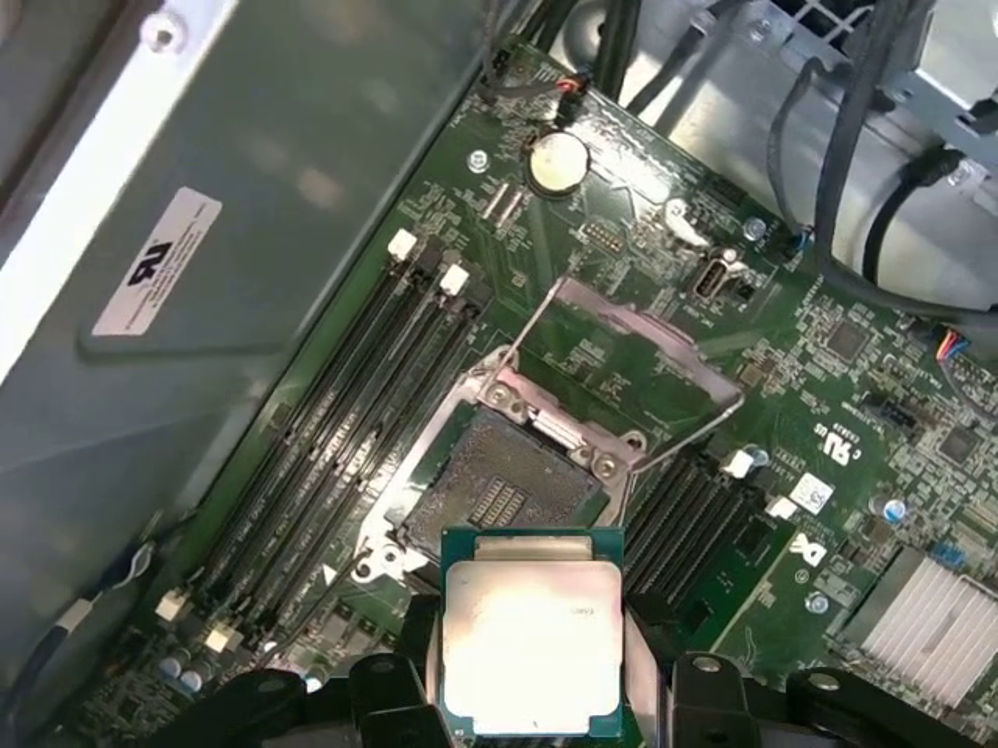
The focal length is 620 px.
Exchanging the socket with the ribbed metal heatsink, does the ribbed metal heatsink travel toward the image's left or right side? Left.
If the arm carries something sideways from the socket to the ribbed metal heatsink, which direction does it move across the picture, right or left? Right.
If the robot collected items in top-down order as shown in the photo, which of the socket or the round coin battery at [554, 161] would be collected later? The socket.
